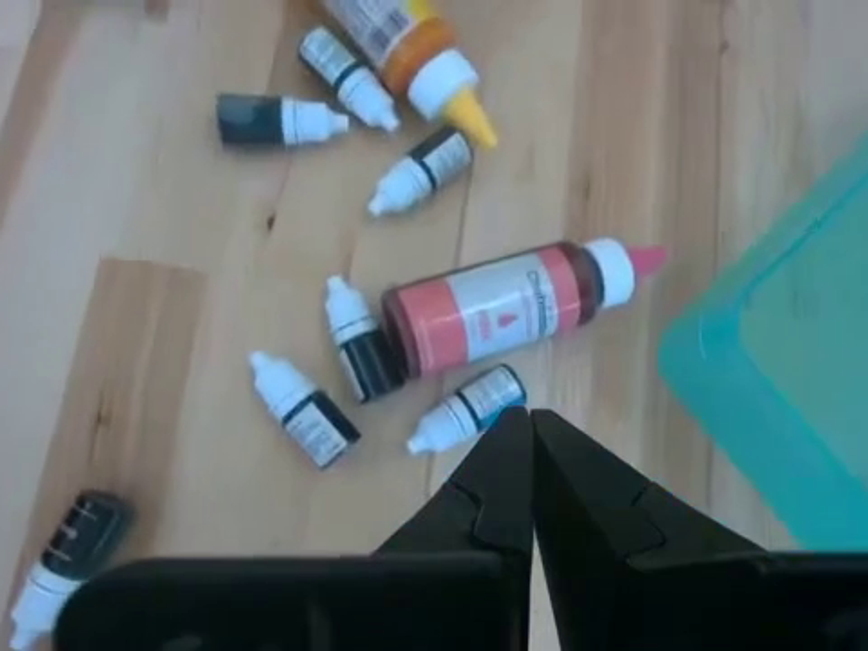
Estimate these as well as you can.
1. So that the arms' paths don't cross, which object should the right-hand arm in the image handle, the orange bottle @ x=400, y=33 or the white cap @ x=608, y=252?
The white cap.
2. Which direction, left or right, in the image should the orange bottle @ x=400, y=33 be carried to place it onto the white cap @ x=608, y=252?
Right.
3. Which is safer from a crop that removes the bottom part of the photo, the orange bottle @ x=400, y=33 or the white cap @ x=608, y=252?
The orange bottle.
